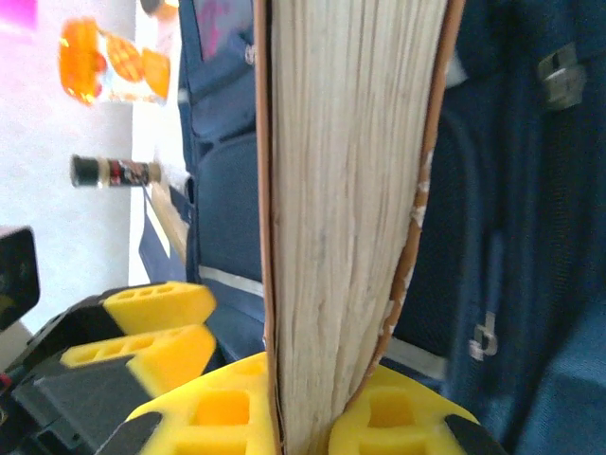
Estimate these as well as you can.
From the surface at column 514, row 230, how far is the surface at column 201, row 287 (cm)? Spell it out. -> seventeen centimetres
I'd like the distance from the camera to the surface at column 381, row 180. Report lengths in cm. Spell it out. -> six centimetres
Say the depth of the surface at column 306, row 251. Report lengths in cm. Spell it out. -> six centimetres
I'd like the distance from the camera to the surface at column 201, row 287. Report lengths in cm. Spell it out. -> twenty-three centimetres
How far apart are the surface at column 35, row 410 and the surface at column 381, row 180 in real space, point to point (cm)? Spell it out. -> seventeen centimetres
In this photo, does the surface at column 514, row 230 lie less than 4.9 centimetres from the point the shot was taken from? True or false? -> false
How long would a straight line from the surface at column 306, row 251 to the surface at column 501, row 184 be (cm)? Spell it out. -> nine centimetres
